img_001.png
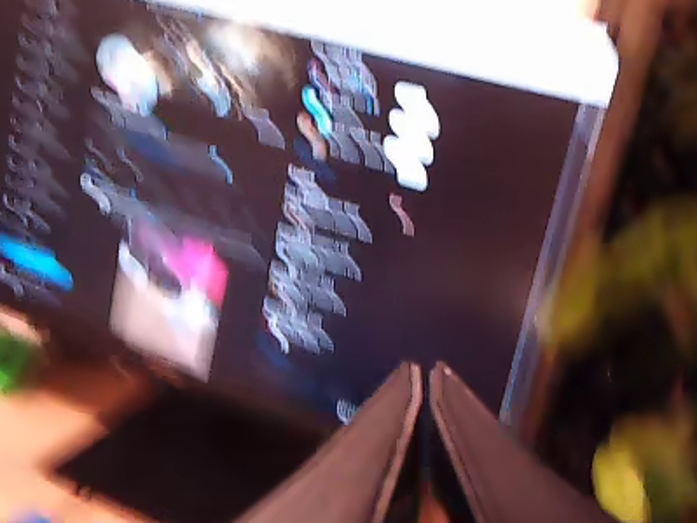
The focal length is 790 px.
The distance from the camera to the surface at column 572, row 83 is 0.462 m.
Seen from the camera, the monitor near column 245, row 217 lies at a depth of 0.585 m.
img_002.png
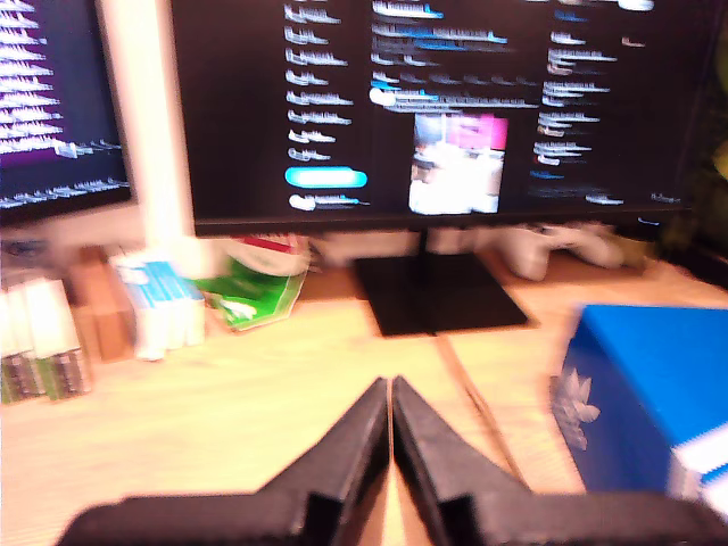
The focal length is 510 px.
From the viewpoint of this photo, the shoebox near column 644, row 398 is 0.324 m away.
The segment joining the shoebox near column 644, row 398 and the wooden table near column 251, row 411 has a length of 0.303 m.
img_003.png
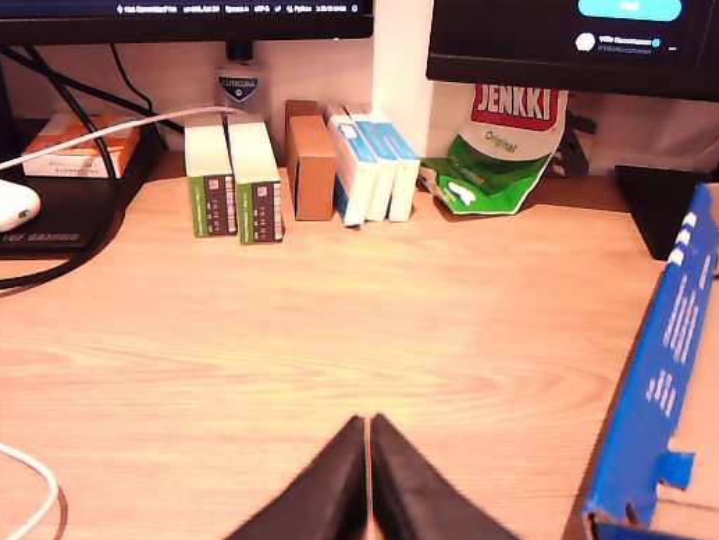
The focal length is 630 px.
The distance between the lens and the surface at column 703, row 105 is 0.584 m.
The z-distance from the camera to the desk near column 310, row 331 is 0.372 m.
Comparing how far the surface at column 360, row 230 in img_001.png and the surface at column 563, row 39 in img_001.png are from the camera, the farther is the surface at column 360, row 230 in img_001.png.
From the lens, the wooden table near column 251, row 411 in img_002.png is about 0.445 m away.
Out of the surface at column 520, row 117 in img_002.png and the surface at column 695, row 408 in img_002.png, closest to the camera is the surface at column 695, row 408 in img_002.png.
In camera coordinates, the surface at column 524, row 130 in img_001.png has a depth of 0.481 m.
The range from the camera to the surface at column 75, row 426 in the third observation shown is 0.296 m.
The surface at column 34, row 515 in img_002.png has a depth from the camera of 0.345 m.
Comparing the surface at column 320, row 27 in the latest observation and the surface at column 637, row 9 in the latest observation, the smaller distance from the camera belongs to the surface at column 637, row 9 in the latest observation.
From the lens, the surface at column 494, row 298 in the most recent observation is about 0.417 m away.
